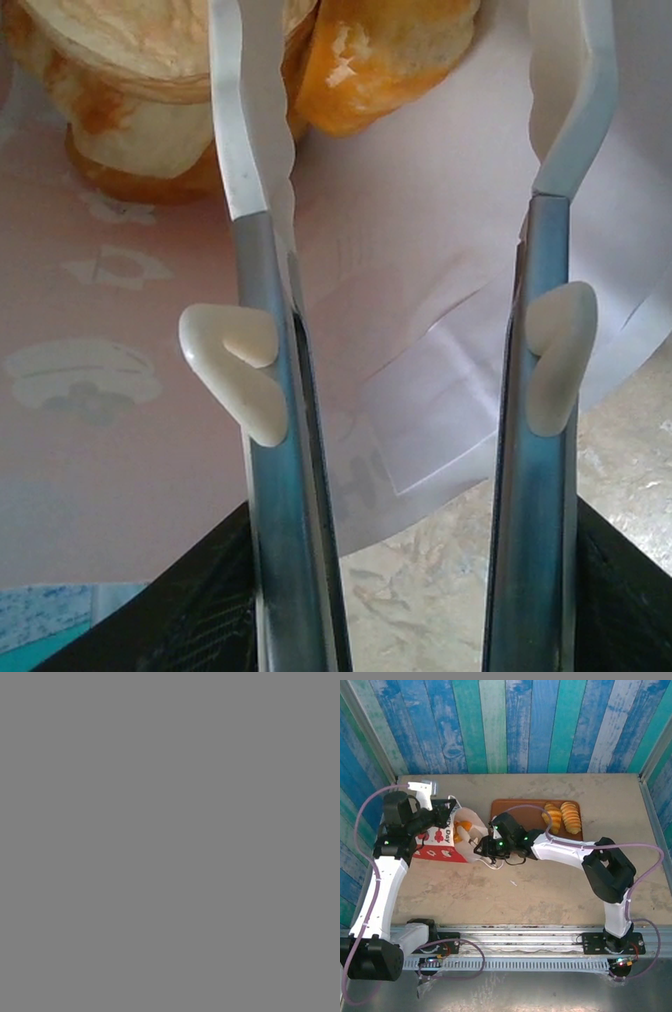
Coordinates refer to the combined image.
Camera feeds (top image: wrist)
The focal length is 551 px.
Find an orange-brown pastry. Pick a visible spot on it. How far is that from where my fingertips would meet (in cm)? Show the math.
Where the fingertips would meet: pixel (412, 520), depth ≈ 9.6 cm
Orange-brown pastry: pixel (377, 57), depth ≈ 17.2 cm
Forward = object depth - fingertip depth = 17.2 - 9.6 = 7.6 cm
Right of the fingertips ≈ -1.0 cm
Down from the fingertips ≈ -11.9 cm
Straight-line distance = √(forward² + right² + down²) = √(7.6² + (-1.0)² + (-11.9)²) = 14.2 cm
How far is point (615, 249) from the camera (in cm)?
15.7
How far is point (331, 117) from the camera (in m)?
0.20
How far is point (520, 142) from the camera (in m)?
0.18
